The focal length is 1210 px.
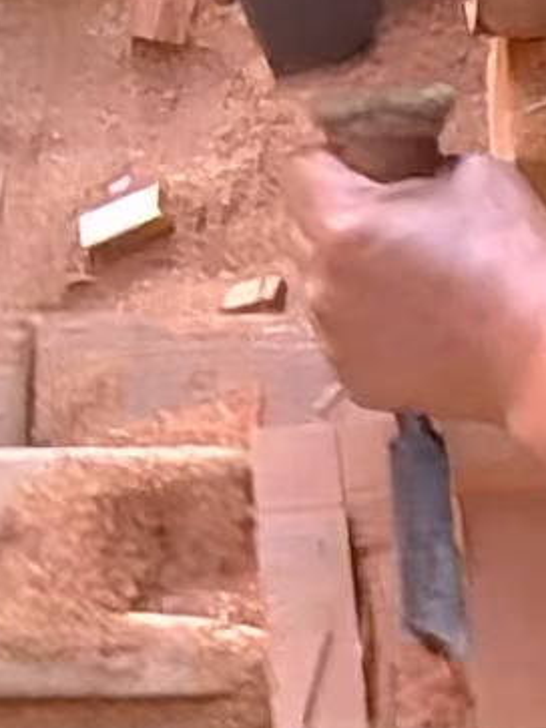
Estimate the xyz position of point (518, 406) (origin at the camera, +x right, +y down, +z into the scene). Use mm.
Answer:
(83, 14, 408)

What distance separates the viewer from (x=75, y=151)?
49.20 inches

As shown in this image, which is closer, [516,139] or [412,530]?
[412,530]

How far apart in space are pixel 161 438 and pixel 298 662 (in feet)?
0.430

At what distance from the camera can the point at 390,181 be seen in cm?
43.8

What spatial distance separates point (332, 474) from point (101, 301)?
2.268ft

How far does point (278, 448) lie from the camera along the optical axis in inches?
20.55

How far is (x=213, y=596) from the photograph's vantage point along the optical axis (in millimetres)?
553

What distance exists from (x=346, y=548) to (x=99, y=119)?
83.1cm

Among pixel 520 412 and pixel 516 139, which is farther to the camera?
pixel 516 139

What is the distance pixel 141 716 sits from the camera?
54.1 cm

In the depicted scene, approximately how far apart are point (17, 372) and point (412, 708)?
0.233 metres

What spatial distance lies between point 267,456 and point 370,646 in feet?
0.293

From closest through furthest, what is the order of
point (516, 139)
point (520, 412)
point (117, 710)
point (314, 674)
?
point (520, 412), point (314, 674), point (117, 710), point (516, 139)

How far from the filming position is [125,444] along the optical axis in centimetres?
56.6

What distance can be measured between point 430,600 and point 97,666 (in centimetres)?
14.9

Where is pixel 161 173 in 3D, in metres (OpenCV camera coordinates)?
(-0.111, -0.190, 1.199)

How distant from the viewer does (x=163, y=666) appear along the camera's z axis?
1.739ft

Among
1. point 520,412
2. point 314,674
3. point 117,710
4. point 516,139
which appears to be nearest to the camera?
point 520,412

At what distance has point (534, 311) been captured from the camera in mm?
402

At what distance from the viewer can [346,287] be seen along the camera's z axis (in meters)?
0.428

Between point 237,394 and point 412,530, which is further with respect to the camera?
point 237,394

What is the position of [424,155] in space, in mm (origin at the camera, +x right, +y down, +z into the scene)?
(56, -78, 444)
